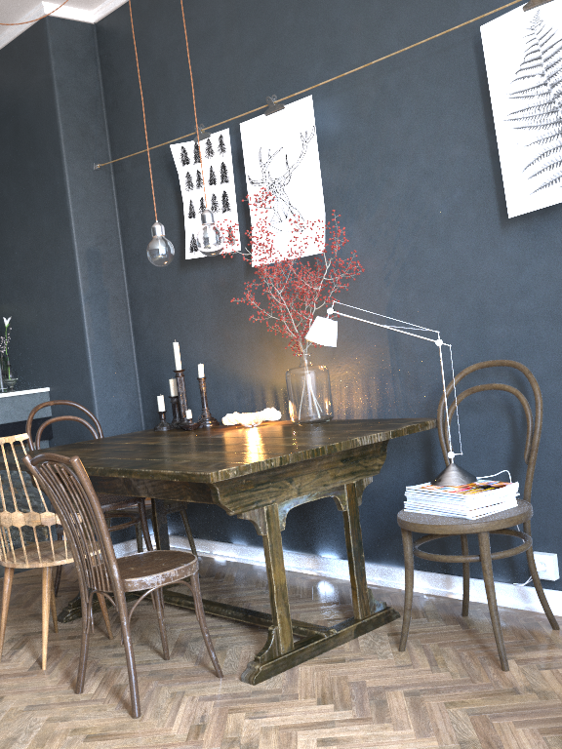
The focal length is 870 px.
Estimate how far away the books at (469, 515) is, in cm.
288.9
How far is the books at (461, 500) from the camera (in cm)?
288.1
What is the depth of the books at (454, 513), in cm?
288.8
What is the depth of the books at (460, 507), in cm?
289.1
